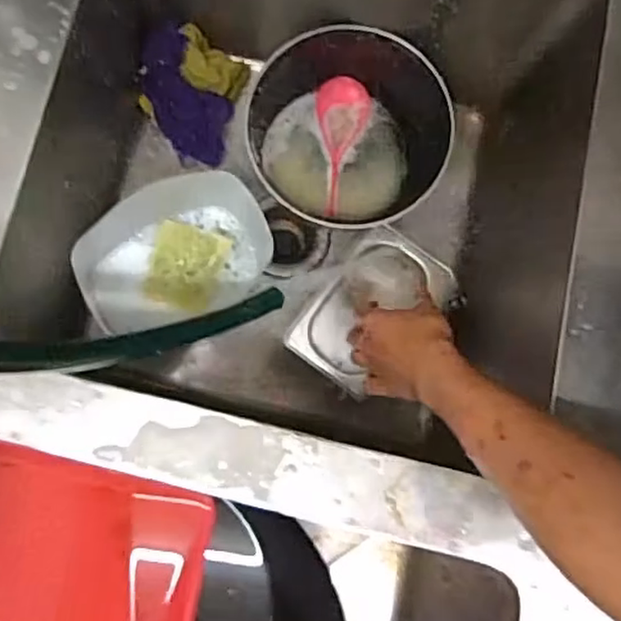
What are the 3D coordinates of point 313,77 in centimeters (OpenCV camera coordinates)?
(0.3, -29.5, 80.9)

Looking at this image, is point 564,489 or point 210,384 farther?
point 210,384

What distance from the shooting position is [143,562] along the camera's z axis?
0.669m

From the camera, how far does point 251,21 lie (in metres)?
0.754

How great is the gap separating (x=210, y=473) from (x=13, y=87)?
36.6 centimetres

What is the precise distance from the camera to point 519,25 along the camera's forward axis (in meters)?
0.675

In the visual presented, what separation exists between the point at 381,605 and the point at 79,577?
1.303ft

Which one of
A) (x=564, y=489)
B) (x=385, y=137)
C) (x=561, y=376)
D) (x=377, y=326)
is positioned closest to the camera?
(x=564, y=489)

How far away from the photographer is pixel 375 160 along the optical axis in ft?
2.809

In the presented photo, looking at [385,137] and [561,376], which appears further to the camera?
[385,137]

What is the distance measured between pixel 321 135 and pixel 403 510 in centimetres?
52.5

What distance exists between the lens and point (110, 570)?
2.137ft

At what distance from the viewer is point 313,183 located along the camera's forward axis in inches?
33.15

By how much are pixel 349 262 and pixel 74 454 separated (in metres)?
0.381

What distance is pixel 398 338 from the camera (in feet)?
1.884

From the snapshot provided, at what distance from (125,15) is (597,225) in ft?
1.801

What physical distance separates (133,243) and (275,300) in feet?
0.770

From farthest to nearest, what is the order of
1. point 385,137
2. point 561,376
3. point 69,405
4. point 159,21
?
point 385,137 > point 159,21 > point 561,376 > point 69,405

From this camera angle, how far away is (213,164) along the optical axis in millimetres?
831

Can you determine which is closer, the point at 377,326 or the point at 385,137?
the point at 377,326

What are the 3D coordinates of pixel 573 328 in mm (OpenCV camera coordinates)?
(207, 13, 543)

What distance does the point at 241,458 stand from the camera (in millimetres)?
496

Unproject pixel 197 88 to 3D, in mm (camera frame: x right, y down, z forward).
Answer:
(-143, -279, 790)
